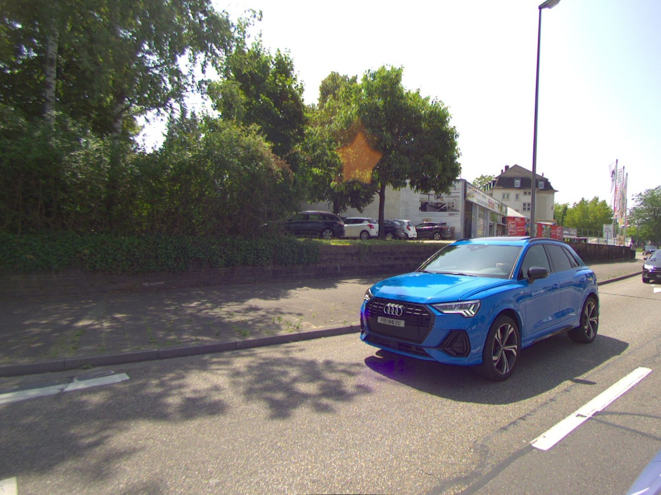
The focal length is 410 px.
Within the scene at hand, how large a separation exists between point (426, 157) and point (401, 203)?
2519 cm

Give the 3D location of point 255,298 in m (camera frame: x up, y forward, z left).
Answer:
(-1.12, 9.35, 1.68)

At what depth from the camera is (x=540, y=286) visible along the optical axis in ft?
16.7

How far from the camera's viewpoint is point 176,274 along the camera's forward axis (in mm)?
10937

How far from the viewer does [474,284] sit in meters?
4.55

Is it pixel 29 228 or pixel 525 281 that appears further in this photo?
pixel 29 228

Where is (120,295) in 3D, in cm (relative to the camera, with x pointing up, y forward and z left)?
(-106, 963, 480)

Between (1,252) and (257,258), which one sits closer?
(1,252)

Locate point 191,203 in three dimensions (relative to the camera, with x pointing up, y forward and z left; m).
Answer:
(1.15, 11.35, 3.79)

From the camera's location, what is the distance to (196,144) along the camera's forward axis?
10775mm

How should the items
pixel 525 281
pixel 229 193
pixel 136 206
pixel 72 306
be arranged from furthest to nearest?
1. pixel 229 193
2. pixel 136 206
3. pixel 72 306
4. pixel 525 281

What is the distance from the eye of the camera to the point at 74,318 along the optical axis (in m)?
7.19

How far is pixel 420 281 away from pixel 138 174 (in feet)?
26.9

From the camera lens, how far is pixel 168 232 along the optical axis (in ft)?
37.7

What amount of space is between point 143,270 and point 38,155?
128 inches

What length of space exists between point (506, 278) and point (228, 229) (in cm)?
888

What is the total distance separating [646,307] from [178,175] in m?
12.0

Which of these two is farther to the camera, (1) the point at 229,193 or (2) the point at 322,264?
(2) the point at 322,264

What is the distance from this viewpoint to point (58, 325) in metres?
6.69

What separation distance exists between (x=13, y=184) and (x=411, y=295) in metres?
9.19

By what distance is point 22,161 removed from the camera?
29.8 ft

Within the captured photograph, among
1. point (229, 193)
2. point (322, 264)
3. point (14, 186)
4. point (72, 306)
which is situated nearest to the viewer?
point (72, 306)

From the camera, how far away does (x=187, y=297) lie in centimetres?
954
